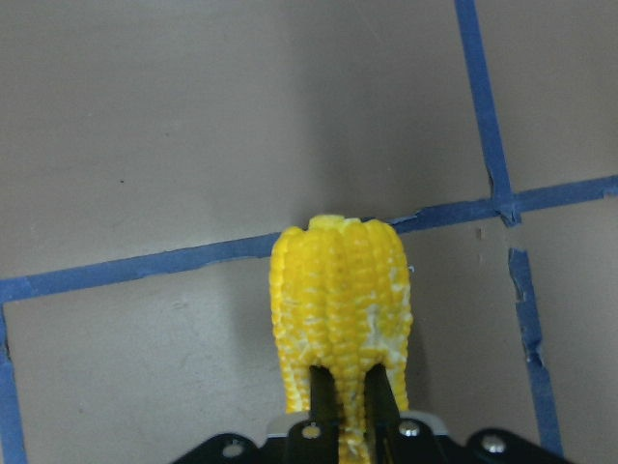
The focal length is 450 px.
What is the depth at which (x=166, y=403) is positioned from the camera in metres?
0.211

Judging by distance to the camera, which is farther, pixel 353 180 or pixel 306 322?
pixel 353 180

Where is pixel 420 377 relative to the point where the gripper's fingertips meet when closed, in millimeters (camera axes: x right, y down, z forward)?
(40, 12, 55)

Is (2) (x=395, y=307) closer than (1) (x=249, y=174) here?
Yes

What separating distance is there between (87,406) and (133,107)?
0.143 m

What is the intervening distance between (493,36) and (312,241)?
0.148 metres

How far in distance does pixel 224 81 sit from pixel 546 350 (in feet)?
0.673

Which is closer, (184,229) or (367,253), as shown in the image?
(367,253)

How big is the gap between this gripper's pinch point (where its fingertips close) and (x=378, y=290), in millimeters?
39

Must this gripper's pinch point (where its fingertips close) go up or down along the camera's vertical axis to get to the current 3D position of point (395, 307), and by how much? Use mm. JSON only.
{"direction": "up", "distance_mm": 30}

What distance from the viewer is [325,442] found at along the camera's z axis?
11.4 centimetres

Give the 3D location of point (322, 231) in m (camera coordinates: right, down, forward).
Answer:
(0.003, 0.000, 0.168)

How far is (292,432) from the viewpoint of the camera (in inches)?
4.50

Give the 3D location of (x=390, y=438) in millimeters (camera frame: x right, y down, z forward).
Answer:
(20, 53, 114)

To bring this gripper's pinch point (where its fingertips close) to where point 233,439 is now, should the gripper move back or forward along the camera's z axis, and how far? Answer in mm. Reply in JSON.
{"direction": "back", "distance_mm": 46}

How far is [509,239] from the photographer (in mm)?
220

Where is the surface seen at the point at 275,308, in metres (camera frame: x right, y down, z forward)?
(-0.014, 0.030, 0.170)

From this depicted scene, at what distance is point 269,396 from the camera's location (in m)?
0.213

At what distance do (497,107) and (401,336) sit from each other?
0.130 meters

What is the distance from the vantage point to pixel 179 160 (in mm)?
215

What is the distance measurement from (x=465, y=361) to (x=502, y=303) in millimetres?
34

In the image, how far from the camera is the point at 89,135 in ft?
0.703

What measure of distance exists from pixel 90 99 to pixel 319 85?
111mm

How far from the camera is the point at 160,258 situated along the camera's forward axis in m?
0.213

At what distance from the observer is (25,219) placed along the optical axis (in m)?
0.211
